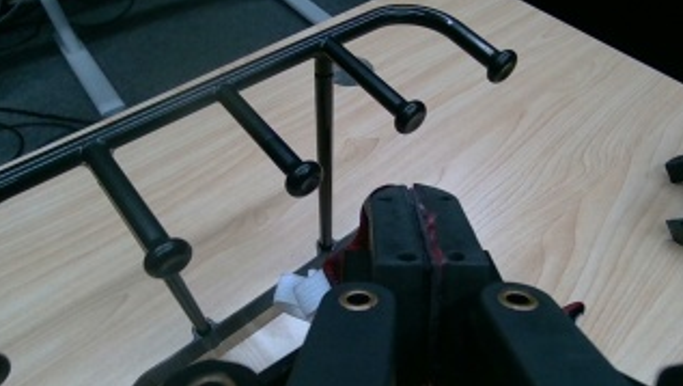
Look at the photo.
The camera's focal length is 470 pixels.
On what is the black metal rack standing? On a wooden table
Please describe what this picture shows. The picture shows a black robotic gripper in front of a black metal rack with knob-ended pegs, which stands on a light wood-grain surface.
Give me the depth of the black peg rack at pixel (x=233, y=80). Approx. 16.2 centimetres.
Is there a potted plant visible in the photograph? No, there is not.
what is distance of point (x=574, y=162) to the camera Approx. 39.2 centimetres.
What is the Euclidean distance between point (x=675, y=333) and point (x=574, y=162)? Approx. 15.4 centimetres.
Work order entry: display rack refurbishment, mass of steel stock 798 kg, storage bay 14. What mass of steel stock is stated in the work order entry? 798 kg
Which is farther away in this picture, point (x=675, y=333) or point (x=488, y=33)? Point (x=488, y=33).
